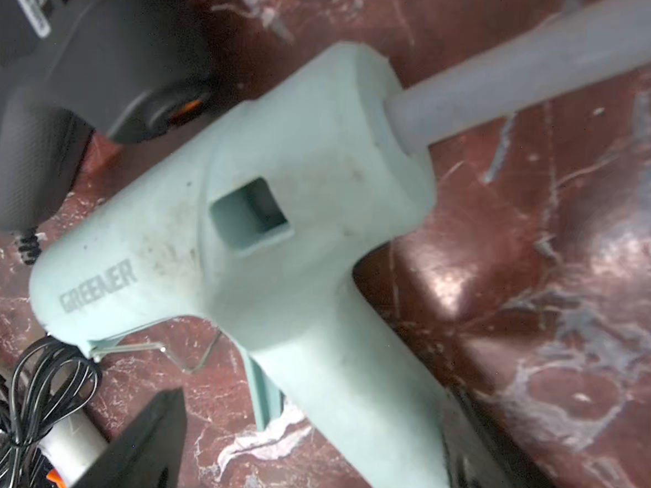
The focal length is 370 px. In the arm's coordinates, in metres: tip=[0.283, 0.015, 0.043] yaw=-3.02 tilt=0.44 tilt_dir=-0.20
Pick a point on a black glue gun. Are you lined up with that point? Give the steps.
Black glue gun: at (63, 71)
Spot straight below the gripper: (315, 401)
Error right in the image ≈ -0.075 m
Error up in the image ≈ 0.076 m
Image right, in the arm's axes = (cos(yaw), sin(yaw)) = (cos(-3.02), sin(-3.02)) = (-0.993, -0.121)
Image up, in the arm's axes = (-sin(yaw), cos(yaw)) = (0.121, -0.993)
Move = error right · image right + error up · image up = -0.075 · (-0.993, -0.121) + 0.076 · (0.121, -0.993) = (0.084, -0.066) m
Goal = tip + move = (0.283, 0.015) + (0.084, -0.066) = (0.367, -0.051) m
Distance to move = √(0.084² + (-0.066)²) = 0.107 m
Lined up (within 0.02 m)? 0.107 ≥ 0.02, so no
